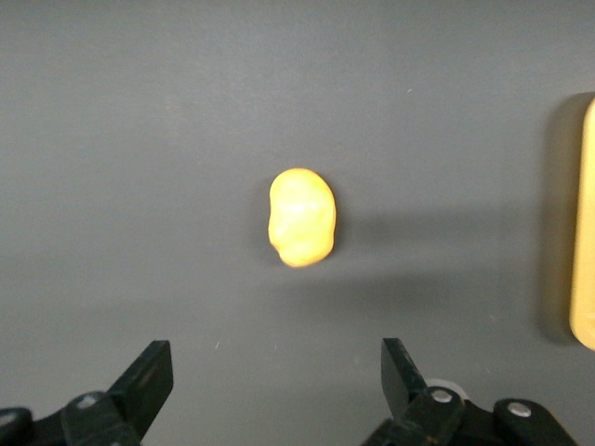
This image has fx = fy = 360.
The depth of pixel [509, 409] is 0.097 m.
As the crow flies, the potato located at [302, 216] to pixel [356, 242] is 0.080 m.
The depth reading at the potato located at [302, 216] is 0.331 m.
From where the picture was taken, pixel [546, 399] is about 0.408 m away.
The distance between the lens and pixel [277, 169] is 0.368 m.
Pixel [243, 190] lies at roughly 0.374 m from the camera.
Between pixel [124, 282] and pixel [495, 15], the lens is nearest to pixel [495, 15].
